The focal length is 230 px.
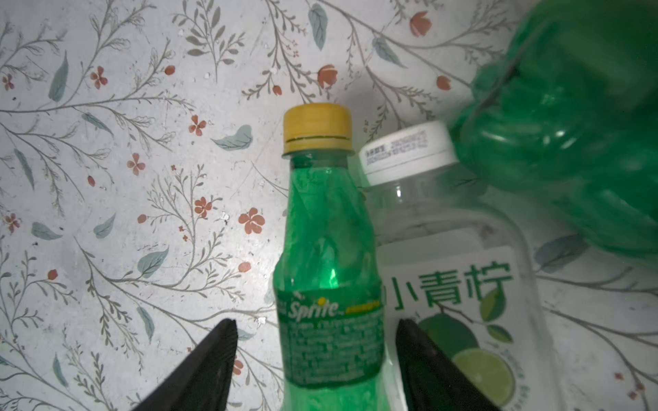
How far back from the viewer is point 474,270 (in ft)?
0.282

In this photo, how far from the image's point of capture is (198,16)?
14.4cm

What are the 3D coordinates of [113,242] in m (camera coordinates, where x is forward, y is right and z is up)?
(0.171, -0.151, -0.029)

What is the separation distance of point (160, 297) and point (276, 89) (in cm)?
15.9

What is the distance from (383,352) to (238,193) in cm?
11.4

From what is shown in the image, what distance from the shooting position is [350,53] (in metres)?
0.128

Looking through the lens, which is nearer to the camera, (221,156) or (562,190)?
(562,190)

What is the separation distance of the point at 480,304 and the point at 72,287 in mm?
275

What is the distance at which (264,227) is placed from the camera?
0.147m

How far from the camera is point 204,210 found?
154 mm

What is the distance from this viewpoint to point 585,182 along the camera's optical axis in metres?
0.071

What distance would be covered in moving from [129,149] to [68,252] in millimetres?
98

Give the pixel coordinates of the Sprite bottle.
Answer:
[327,249]

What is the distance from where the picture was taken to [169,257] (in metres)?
0.163

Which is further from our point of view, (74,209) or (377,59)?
(74,209)

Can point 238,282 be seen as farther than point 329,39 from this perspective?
Yes

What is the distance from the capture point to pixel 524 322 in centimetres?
8.6

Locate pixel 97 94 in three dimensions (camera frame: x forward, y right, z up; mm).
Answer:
(163, -155, 71)
